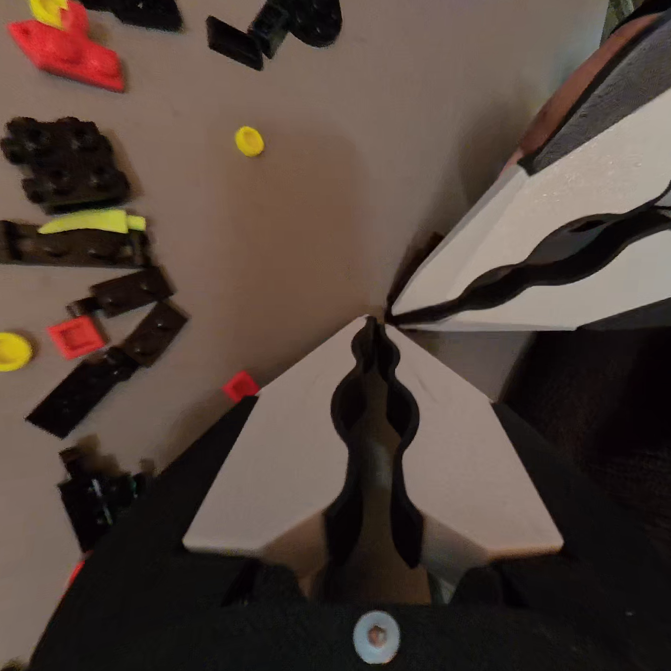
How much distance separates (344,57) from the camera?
0.16 meters

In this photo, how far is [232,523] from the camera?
68mm

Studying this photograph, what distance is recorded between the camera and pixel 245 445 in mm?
85

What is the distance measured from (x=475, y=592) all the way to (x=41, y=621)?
9.2 cm

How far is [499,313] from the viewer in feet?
0.44

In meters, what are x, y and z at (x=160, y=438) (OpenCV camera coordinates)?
(-0.044, 0.027, 0.107)

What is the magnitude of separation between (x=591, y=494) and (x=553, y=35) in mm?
357

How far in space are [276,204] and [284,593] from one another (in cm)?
11.3

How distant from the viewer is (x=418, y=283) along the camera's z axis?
0.464 feet

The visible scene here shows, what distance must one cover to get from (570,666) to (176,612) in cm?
5.2

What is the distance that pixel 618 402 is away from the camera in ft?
0.65

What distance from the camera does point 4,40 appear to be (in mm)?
101

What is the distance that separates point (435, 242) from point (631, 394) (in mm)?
139

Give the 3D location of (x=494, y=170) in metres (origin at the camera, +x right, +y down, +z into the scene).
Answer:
(0.092, -0.092, 0.225)

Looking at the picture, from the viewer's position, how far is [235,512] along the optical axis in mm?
70

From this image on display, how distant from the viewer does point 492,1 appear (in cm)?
24.1

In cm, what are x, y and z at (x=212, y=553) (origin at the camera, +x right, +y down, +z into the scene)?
(-1.9, 3.5, 6.4)
